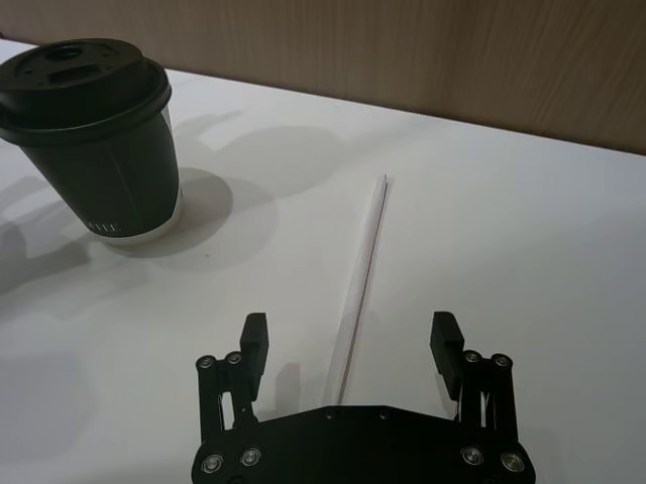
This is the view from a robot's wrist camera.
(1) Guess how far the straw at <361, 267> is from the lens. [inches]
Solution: 9.8 in, roughly.
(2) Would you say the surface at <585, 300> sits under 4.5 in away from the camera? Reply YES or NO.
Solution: NO.
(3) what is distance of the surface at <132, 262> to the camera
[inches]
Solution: The camera is 9.8 in from the surface at <132, 262>.
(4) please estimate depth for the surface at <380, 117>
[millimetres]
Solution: Close to 372 mm.
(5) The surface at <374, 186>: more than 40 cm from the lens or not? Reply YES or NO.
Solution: NO.
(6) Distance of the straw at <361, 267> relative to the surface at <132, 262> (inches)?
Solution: Looks like 5.7 in.
